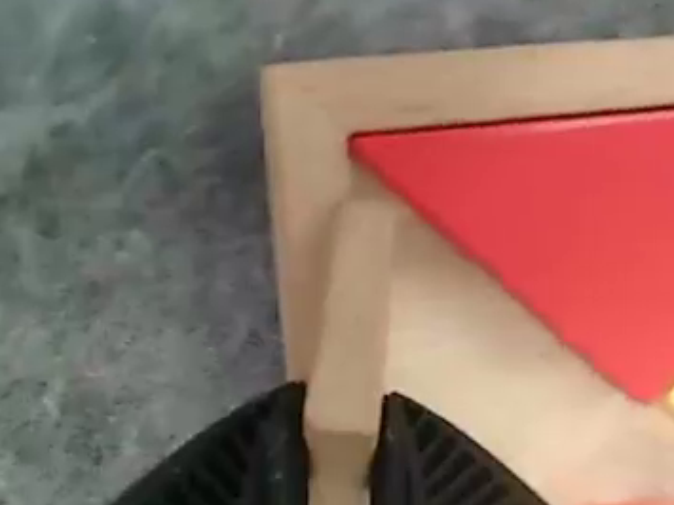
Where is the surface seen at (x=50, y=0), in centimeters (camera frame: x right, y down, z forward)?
(-3.6, -3.2, 11.4)

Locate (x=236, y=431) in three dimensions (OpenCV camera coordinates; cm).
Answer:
(-1.3, 2.3, 10.9)

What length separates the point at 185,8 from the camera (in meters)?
0.117

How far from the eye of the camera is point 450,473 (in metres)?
0.108

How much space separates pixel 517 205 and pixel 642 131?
2.3cm

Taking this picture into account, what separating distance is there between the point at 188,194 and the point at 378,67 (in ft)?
0.105

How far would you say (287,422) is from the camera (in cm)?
11.1

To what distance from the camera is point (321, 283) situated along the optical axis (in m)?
0.123

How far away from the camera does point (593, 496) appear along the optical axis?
0.151 metres

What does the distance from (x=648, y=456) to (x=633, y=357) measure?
2.5 centimetres

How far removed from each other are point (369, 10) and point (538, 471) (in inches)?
3.25

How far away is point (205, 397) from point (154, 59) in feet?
0.163

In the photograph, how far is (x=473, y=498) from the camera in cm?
10.2

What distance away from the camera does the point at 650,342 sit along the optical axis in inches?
5.45

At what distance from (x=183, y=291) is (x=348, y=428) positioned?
38 millimetres

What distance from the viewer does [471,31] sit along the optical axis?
0.414ft

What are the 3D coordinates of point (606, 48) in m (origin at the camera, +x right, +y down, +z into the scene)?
(0.040, -0.031, 0.127)

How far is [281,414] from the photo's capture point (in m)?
0.111
